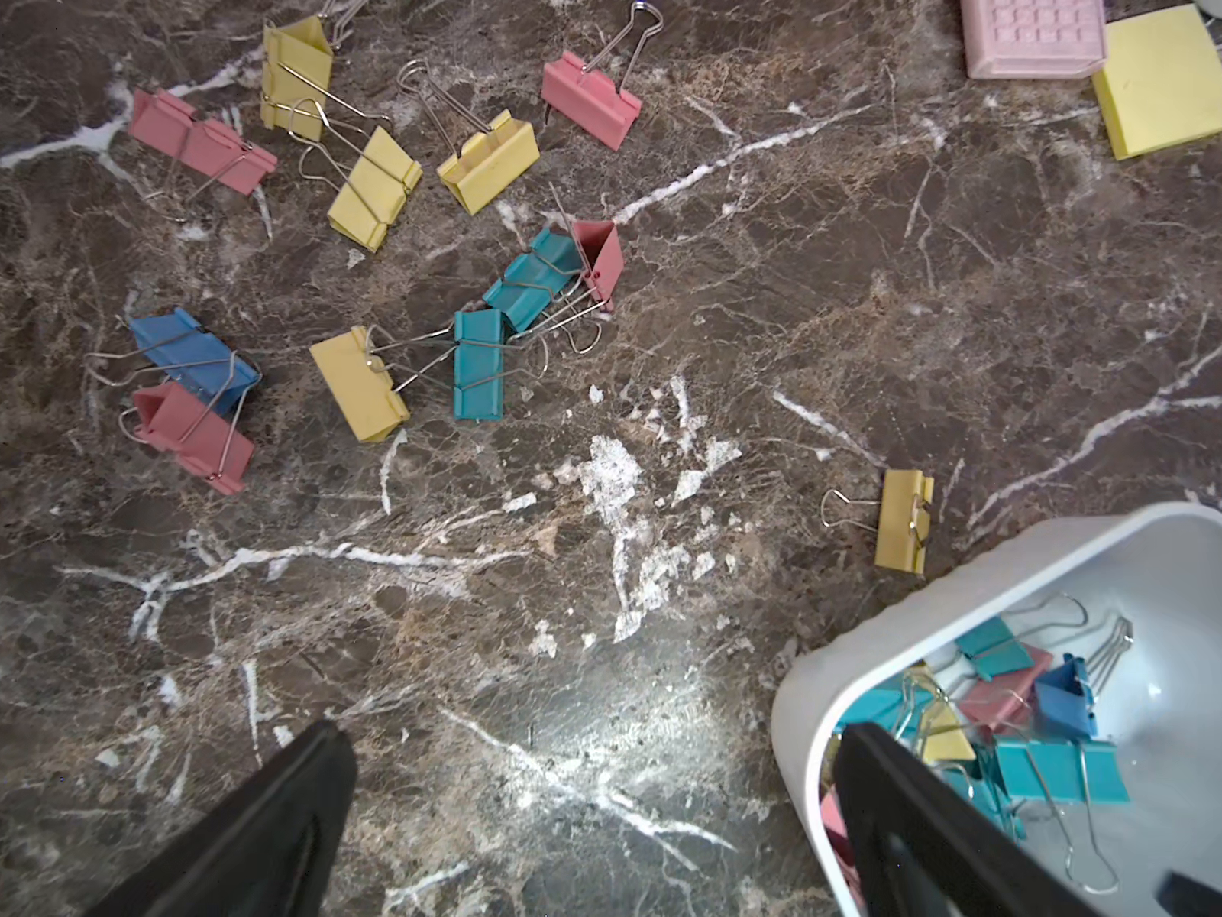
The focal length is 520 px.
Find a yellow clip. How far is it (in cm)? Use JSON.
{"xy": [353, 371], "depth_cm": 25.4}
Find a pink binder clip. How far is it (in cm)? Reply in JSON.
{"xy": [587, 97], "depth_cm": 27.4}
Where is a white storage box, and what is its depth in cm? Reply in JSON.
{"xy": [1198, 717], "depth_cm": 27.7}
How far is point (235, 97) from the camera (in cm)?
27.6
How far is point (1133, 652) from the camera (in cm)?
29.3
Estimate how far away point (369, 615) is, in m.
0.265
